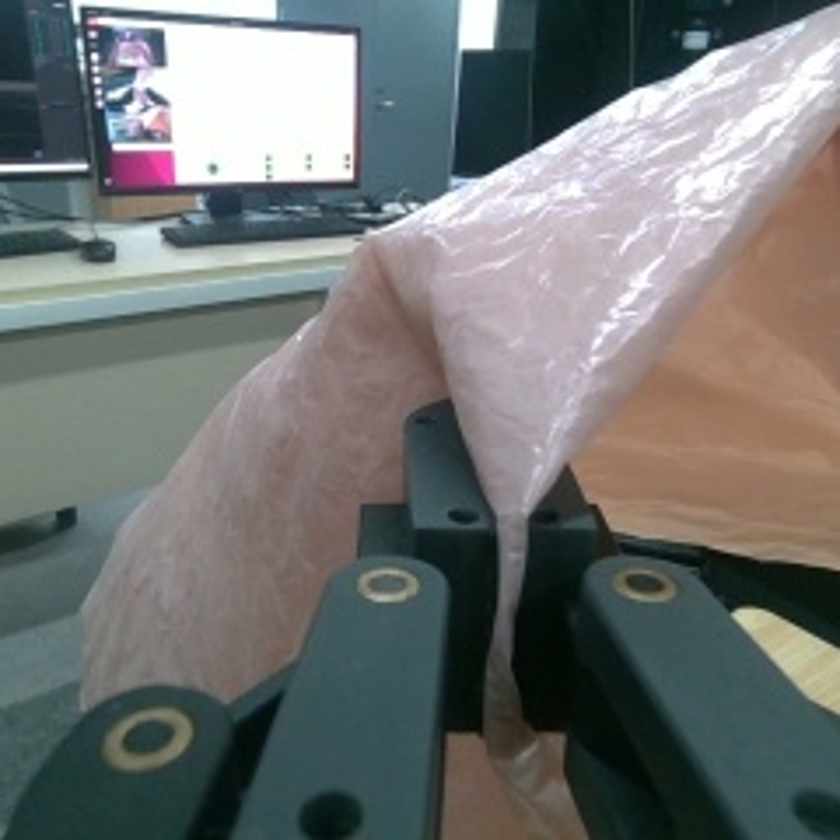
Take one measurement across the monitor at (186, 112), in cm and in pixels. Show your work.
True size ≈ 59.7 cm
Edge pixels: (88, 105), (357, 126)
Apparent size = sqrt((357 - 88)^2 + (126 - 105)^2) = 270 px
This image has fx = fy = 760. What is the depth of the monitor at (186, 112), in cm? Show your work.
Distance from the camera = focal length * true size / apparent size = 760 * 59.7 / 270 = 168.0 cm
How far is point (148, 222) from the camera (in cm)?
172.8
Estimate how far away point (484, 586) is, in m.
0.08
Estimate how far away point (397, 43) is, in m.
5.09
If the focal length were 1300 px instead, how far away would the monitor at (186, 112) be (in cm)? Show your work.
Distance from the camera = focal length * true size / apparent size = 1300 * 59.7 / 270 = 287.4 cm
